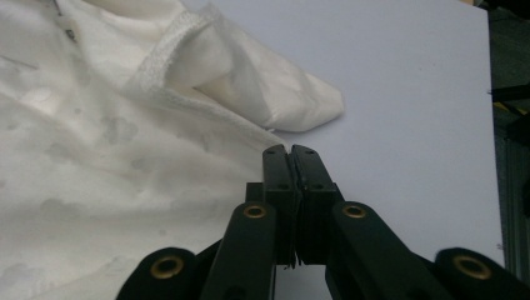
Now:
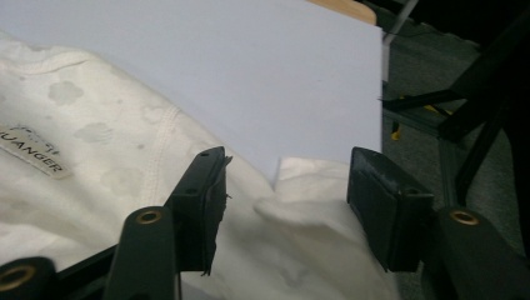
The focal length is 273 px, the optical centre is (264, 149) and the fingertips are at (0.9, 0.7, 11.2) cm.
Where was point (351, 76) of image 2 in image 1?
[456, 66]
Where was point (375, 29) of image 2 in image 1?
[481, 12]
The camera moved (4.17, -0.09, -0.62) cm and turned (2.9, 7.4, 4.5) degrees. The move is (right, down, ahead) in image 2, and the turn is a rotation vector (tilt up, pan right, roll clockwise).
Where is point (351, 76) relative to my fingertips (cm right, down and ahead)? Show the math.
Same point in image 1: (456, 66)
Lens distortion: small
Without the rotation = (456, 66) rotated by (-2.9, -7.4, -4.5) degrees = (399, 74)
Shift in x = 399 - 351 = 48 px
Pixels from centre = 399 - 264 = 135 px
Depth = (focal length · move right - pixels from centre · move ahead) / shift = (273 · 4.17 - 135 · (-0.62)) / 48 = (1138.41 - (-83.7)) / 48 = 1222.11 / 48 = 25.5 cm
Right of the camera = (x - centre x) · depth / focal length = (351 - 264) · 25.5 / 273 = 8.1 cm
Down from the camera = (y - centre y) · depth / focal length = (76 - 149) · 25.5 / 273 = -6.8 cm
Offset = (right, down, depth) - fingertips = (8.1, -6.8, 25.5) - (0.9, 0.7, 11.2) = (7.2, -7.5, 14.3) cm
If I closed now, would that point be between the fingertips? no
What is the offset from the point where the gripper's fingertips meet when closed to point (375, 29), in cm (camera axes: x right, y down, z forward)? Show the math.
Same point in image 1: (481, 12)
Lens distortion: small
Without the rotation = (481, 12) rotated by (-2.9, -7.4, -4.5) degrees = (415, 26)
Shift in x = 415 - 375 = 40 px
Pixels from centre = 415 - 264 = 151 px
Depth = (focal length · move right - pixels from centre · move ahead) / shift = (273 · 4.17 - 151 · (-0.62)) / 40 = (1138.41 - (-93.62)) / 40 = 1232.03 / 40 = 30.8 cm
Right of the camera ≈ 12.7 cm
Down from the camera ≈ -13.7 cm
Offset = (right, down, depth) - fingertips = (12.7, -13.7, 30.8) - (0.9, 0.7, 11.2) = (11.8, -14.4, 19.6) cm
If I closed now, would that point be between the fingertips? no
